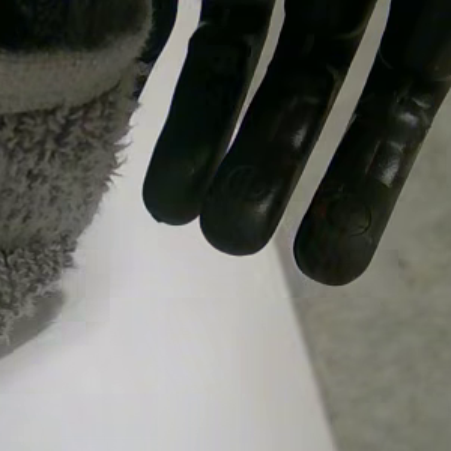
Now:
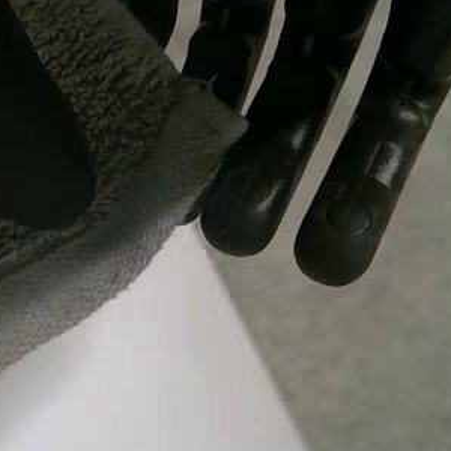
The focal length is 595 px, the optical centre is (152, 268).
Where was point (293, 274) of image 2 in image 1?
[362, 303]
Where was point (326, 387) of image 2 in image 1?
[373, 416]
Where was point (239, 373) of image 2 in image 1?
[293, 388]
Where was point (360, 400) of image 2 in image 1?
[403, 436]
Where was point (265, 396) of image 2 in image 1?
[312, 413]
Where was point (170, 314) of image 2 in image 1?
[241, 323]
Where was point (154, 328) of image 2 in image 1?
[226, 334]
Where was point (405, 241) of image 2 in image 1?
out of view
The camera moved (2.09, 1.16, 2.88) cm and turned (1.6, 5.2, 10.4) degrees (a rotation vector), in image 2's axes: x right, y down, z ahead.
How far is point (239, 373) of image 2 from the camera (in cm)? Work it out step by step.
Same point in image 1: (293, 388)
Lens distortion: small
Without the rotation = (293, 388) rotated by (-1.6, -5.2, -10.4) degrees = (258, 381)
Disparity in x = 258 − 239 = 19 px
Pixels from centre = 258 − 152 = 106 px
Depth = (focal length × move right − pixels from centre × move ahead) / disparity = (595 × 2.09 − 106 × 2.88) / 19 = (1243.55 − 305.28) / 19 = 938.27 / 19 = 49.4 cm
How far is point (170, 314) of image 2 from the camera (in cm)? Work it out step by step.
Same point in image 1: (241, 323)
Lens distortion: small
Without the rotation = (241, 323) rotated by (-1.6, -5.2, -10.4) degrees = (197, 327)
Disparity in x = 197 − 170 = 27 px
Pixels from centre = 197 − 152 = 45 px
Depth = (focal length × move right − pixels from centre × move ahead) / disparity = (595 × 2.09 − 45 × 2.88) / 27 = (1243.55 − 129.6) / 27 = 1113.95 / 27 = 41.3 cm
